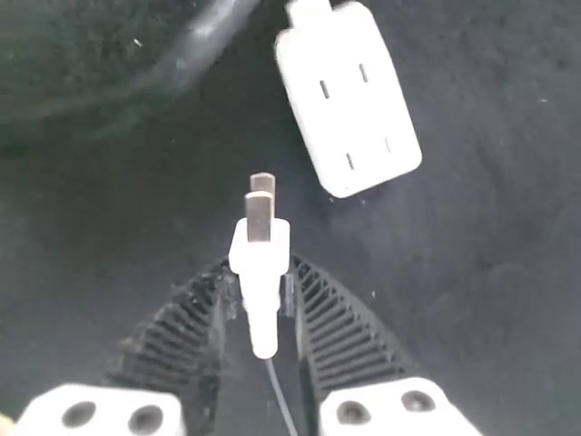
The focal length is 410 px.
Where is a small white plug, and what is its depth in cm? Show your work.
Location: (259, 256)
Endpoints: (230, 266), (288, 266)
Span in pixels = 288 - 230 = 58 px
Real span: about 1.6 cm
Depth = focal length * real span / span in pixels = 410 * 1.6 / 58 = 11.3 cm
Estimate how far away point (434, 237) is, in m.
0.148
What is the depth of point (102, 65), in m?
0.128
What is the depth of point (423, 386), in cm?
7.8
